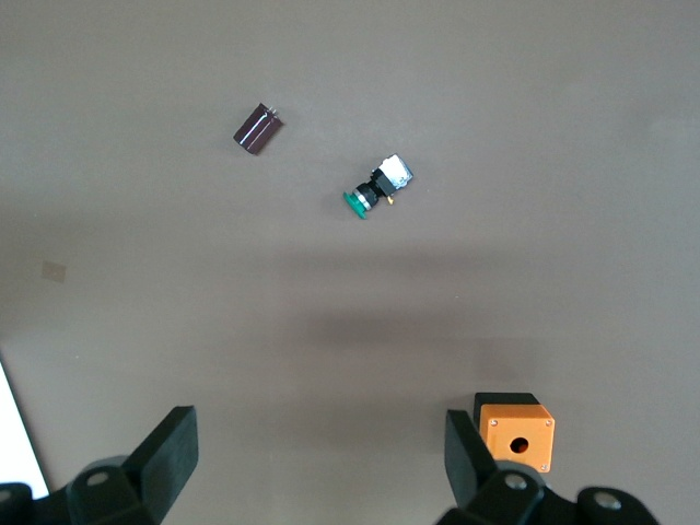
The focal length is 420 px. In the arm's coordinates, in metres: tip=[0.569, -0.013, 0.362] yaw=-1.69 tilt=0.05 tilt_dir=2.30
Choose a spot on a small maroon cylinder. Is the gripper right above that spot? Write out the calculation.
Small maroon cylinder: at (264, 123)
Going straight down, the gripper lands at: (350, 268)
Gap right in the image ≈ -0.093 m
Gap up in the image ≈ 0.169 m
Image right, in the arm's axes = (cos(yaw), sin(yaw)) = (cos(-1.69), sin(-1.69)) = (-0.119, -0.993)
Image up, in the arm's axes = (-sin(yaw), cos(yaw)) = (0.993, -0.119)
Move = gap right * image right + gap up * image up = -0.093 * (-0.119, -0.993) + 0.169 * (0.993, -0.119) = (0.179, 0.072) m
Target = tip + move = (0.569, -0.013) + (0.179, 0.072) = (0.748, 0.059) m
Distance to move = sqrt(0.179^2 + 0.072^2) = 0.193 m
Lined up (within 0.02 m)? 0.193 >= 0.02, so no
